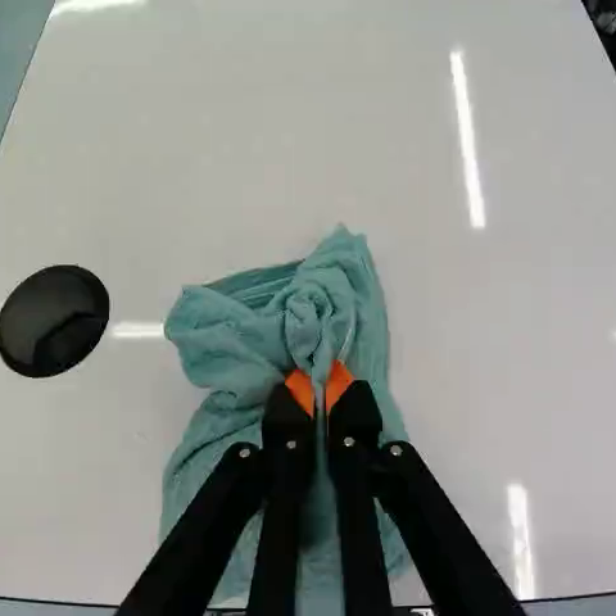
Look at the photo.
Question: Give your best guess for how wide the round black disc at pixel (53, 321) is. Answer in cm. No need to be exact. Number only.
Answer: 9

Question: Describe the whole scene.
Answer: A black gripper with orange tips is pinching a crumpled teal cloth over a glossy white tabletop. A round black fitting, like a cable grommet, is set in the table to the left. Bright strips of light reflect off the surface.

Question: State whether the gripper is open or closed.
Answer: Closed on something

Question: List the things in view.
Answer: A teal cloth, a white table, a round black fitting and a black gripper with orange tips are in view.

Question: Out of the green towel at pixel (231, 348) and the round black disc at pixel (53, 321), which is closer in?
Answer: green towel

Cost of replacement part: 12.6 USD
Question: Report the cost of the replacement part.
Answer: The replacement part costs 12.6 USD.

